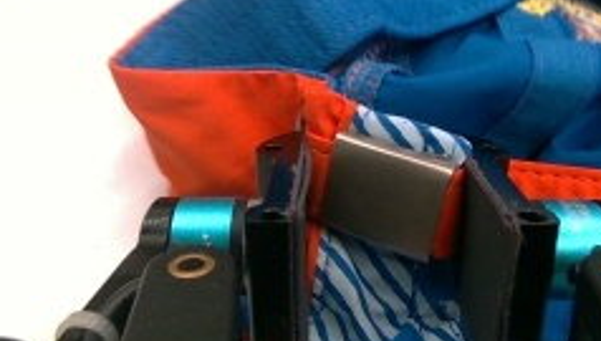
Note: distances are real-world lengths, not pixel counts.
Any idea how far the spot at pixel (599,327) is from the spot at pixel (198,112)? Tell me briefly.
About 6.8 cm, straight-line.
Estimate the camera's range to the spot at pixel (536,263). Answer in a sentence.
That's 7.2 cm.
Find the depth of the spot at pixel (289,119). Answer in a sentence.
I'd estimate 9.3 cm.
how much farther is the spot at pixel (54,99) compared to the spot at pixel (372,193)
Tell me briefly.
Just about 5.9 cm.
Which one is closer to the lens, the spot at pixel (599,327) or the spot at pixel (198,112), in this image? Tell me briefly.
The spot at pixel (599,327), by the look of it.
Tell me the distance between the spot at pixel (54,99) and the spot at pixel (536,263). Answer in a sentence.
They're about 12.8 cm apart.
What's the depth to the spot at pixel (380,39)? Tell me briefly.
Close to 10.5 cm.
